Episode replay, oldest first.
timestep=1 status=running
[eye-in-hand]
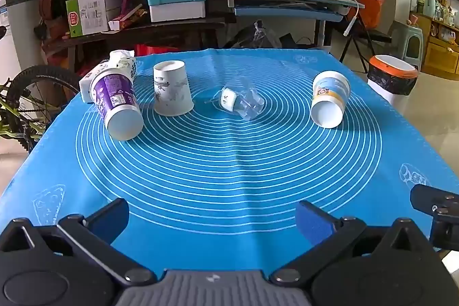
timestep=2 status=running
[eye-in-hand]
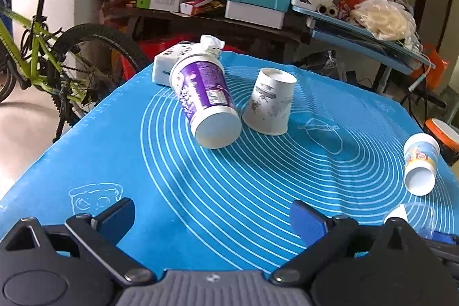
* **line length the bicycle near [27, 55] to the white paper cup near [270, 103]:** 92.7 cm
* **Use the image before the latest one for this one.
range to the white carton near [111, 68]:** 38.8 cm
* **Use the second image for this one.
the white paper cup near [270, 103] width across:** 5.5 cm
